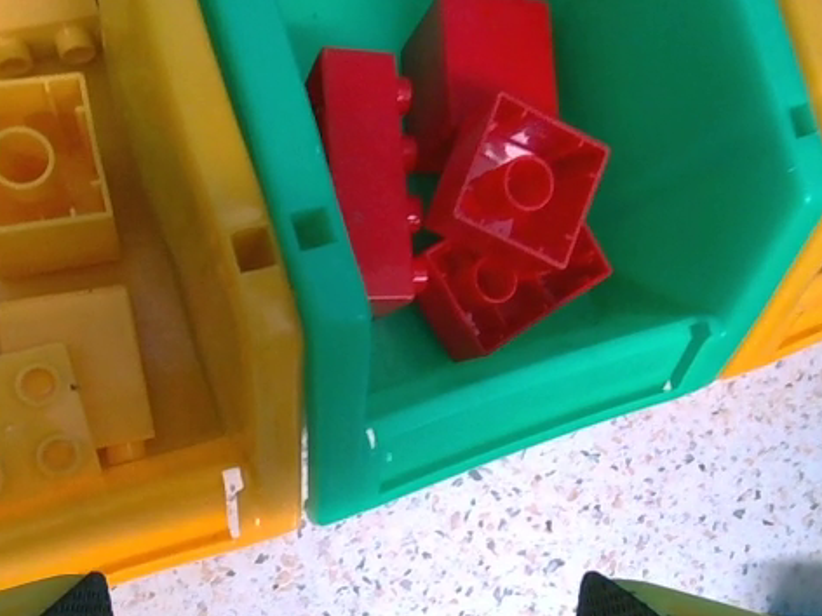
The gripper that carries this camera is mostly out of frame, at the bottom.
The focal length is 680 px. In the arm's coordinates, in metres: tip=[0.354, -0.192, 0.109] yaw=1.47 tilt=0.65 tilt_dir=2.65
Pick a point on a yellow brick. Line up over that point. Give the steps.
Yellow brick: pixel (6, 427)
Spot straight below the gripper: (269, 547)
Gap right in the image ≈ -0.056 m
Gap up in the image ≈ 0.027 m
Image right, in the arm's axes = (cos(yaw), sin(yaw)) = (cos(1.47), sin(1.47)) = (0.101, 0.995)
Image up, in the arm's axes = (-sin(yaw), cos(yaw)) = (-0.995, 0.101)
Move = gap right × image right + gap up × image up = -0.056 × (0.101, 0.995) + 0.027 × (-0.995, 0.101) = (-0.033, -0.053) m
New position = tip + move = (0.354, -0.192) + (-0.033, -0.053) = (0.321, -0.245) m
Length of the move = √((-0.033)² + (-0.053)²) = 0.062 m
Lined up already (within 0.02 m)? 0.062 ≥ 0.02, so no
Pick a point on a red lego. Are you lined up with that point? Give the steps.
Red lego: pixel (357, 91)
Spot straight below the gripper: (269, 547)
Gap right in the image ≈ 0.019 m
Gap up in the image ≈ 0.108 m
Image right, in the arm's axes = (cos(yaw), sin(yaw)) = (cos(1.47), sin(1.47)) = (0.101, 0.995)
Image up, in the arm's axes = (-sin(yaw), cos(yaw)) = (-0.995, 0.101)
Move = gap right × image right + gap up × image up = 0.019 × (0.101, 0.995) + 0.108 × (-0.995, 0.101) = (-0.106, 0.030) m
New position = tip + move = (0.354, -0.192) + (-0.106, 0.030) = (0.248, -0.162) m
Length of the move = √((-0.106)² + 0.030²) = 0.110 m
Lined up (within 0.02 m)? 0.110 ≥ 0.02, so no
